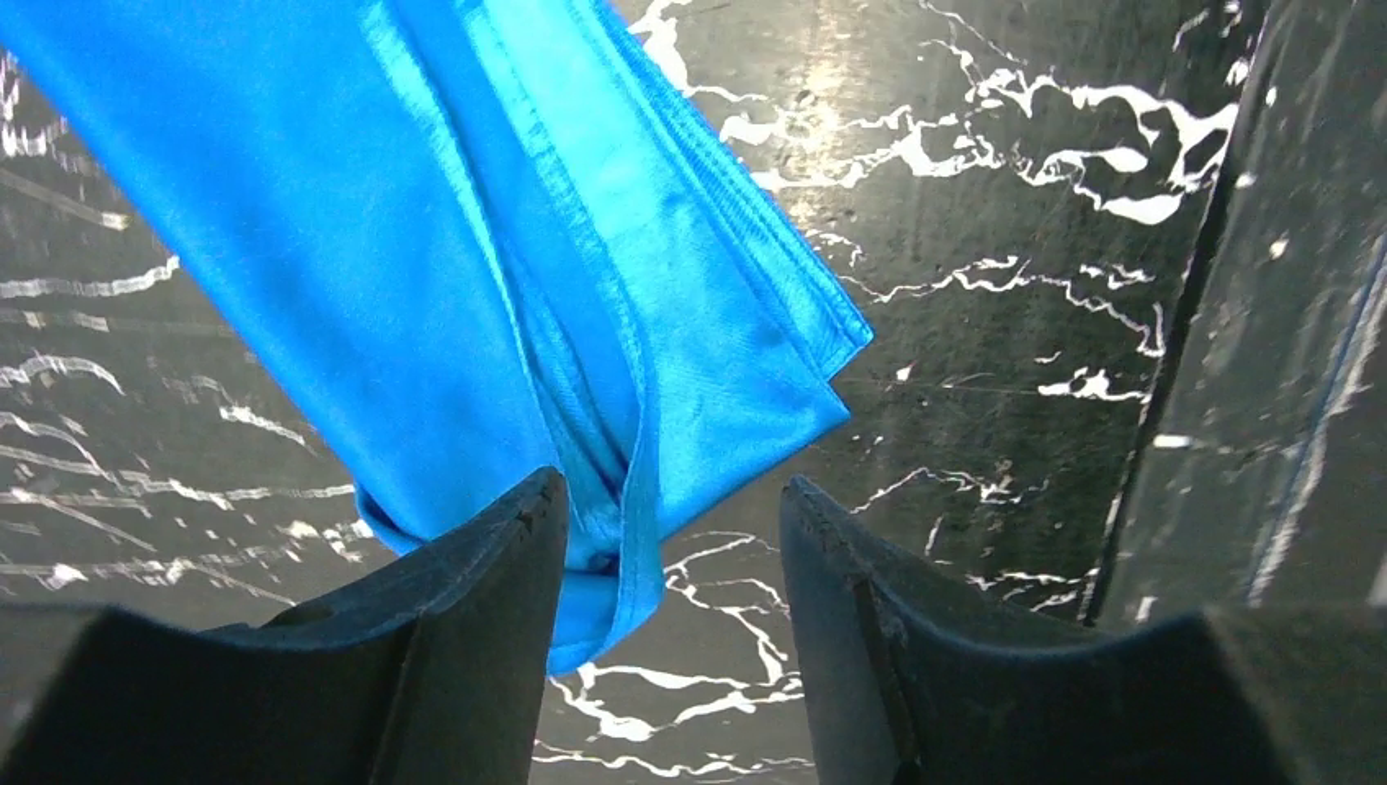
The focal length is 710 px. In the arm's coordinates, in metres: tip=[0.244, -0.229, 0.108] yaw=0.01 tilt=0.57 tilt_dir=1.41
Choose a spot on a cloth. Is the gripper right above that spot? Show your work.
Cloth: pixel (507, 273)
Going straight down, the gripper lands at: (644, 375)
Error right in the image ≈ -0.042 m
Error up in the image ≈ 0.031 m
Image right, in the arm's axes = (cos(yaw), sin(yaw)) = (cos(0.01), sin(0.01)) = (1.000, 0.010)
Image up, in the arm's axes = (-sin(yaw), cos(yaw)) = (-0.010, 1.000)
Move = error right × image right + error up × image up = -0.042 × (1.000, 0.010) + 0.031 × (-0.010, 1.000) = (-0.042, 0.031) m
Target = tip + move = (0.244, -0.229) + (-0.042, 0.031) = (0.202, -0.198) m
Distance to move = √((-0.042)² + 0.031²) = 0.052 m
Lined up (within 0.02 m)? 0.052 ≥ 0.02, so no
